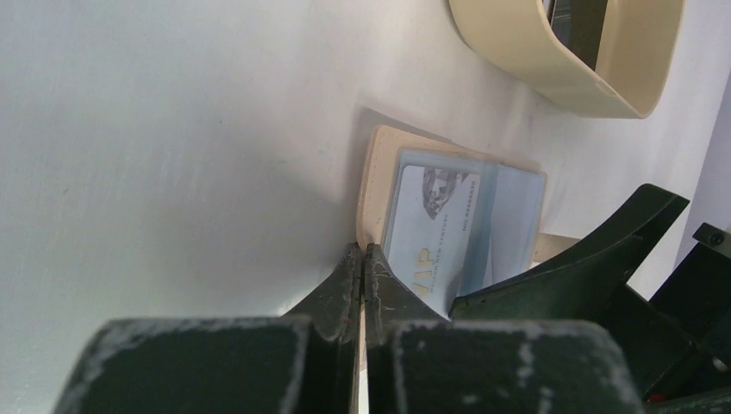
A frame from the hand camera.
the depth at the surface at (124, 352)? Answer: It's about 3.2 cm away.
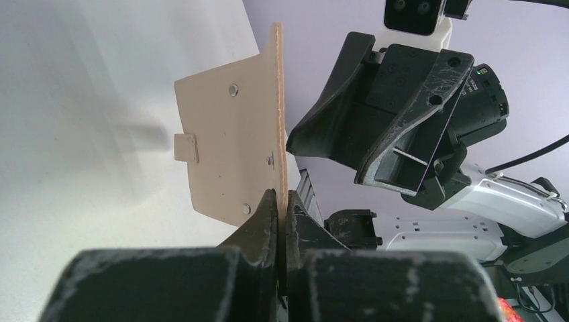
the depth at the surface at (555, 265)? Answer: It's about 41.8 cm away.
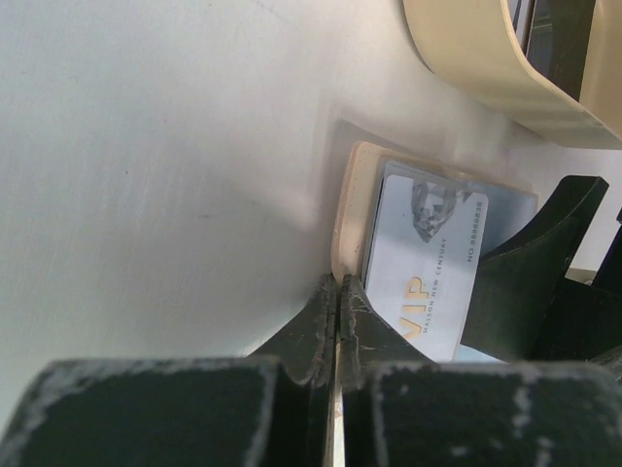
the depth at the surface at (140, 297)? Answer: It's about 10.9 cm away.
